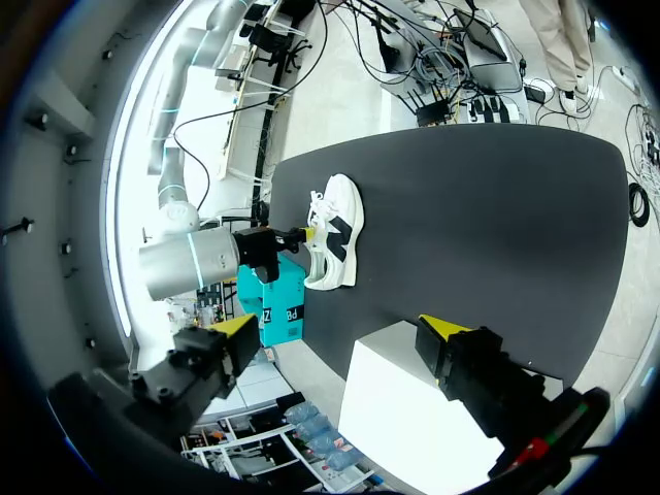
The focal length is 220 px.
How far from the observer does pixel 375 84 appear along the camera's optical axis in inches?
56.98

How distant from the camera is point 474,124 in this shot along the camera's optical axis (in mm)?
289

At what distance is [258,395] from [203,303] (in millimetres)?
1584

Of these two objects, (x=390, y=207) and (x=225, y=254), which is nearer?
(x=225, y=254)

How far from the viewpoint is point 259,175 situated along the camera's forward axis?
3.38m

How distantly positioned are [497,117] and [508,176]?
2.493 feet

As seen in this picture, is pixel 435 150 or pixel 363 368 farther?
pixel 435 150

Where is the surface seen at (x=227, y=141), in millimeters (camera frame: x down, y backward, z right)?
(-1330, -2445, -1486)

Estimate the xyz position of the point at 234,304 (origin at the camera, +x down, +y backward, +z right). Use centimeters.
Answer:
(113.9, -340.6, -181.3)

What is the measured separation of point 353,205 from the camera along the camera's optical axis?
491 millimetres

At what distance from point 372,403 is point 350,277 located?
0.31 meters

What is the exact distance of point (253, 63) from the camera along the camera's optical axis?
2.22 metres

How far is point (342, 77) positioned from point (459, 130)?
205.8 centimetres

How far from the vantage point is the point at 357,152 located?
53.0 centimetres

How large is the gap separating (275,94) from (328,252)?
3724 millimetres

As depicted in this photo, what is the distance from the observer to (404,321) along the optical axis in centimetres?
41.9

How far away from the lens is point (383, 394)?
28.3 cm

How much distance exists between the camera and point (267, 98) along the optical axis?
309.8cm

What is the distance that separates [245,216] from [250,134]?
138.7 cm

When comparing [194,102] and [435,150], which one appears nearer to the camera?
[435,150]

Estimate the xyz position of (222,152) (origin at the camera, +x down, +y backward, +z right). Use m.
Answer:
(-1.355, -2.803, -1.770)

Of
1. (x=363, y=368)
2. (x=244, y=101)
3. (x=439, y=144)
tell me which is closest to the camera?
(x=363, y=368)

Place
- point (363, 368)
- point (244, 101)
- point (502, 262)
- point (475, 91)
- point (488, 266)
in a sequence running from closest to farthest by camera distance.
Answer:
point (502, 262) → point (488, 266) → point (363, 368) → point (475, 91) → point (244, 101)
